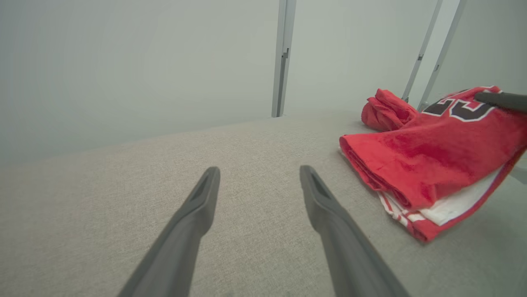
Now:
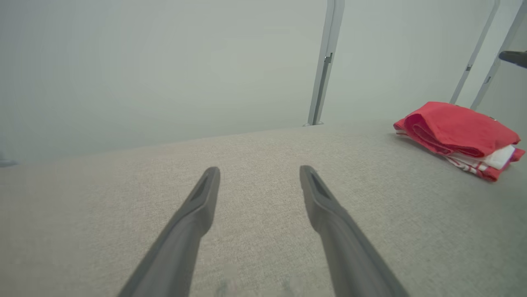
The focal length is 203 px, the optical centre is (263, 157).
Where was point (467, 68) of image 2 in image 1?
[419, 58]
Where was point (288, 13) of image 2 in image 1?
[241, 10]
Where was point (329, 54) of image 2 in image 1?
[286, 50]
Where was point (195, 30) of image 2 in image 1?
[148, 29]
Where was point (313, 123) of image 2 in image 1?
[277, 114]
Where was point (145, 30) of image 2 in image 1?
[96, 31]
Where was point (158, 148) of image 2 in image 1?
[110, 147]
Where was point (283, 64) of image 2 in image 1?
[242, 60]
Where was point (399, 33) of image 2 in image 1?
[351, 27]
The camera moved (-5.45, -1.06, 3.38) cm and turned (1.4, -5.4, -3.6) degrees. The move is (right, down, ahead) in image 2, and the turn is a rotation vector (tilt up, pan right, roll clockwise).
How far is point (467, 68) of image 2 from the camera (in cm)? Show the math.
In image 1: (419, 58)
Lens distortion: too large to triangulate
Estimated depth: about 102.7 cm
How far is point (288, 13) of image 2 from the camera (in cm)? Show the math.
In image 1: (241, 10)
Lens distortion: small
Corrected for the turn = (241, 10) rotated by (-1.4, 5.4, 3.6) degrees = (269, 17)
Shift in x = 269 - 288 = -19 px
Pixels from centre = 269 - 263 = 6 px
Depth = (focal length * move right - pixels from centre * move ahead) / shift = (203 * (-5.45) - 6 * 3.38) / (-19) = (-1106.35 - 20.28) / (-19) = -1126.63 / (-19) = 59.3 cm
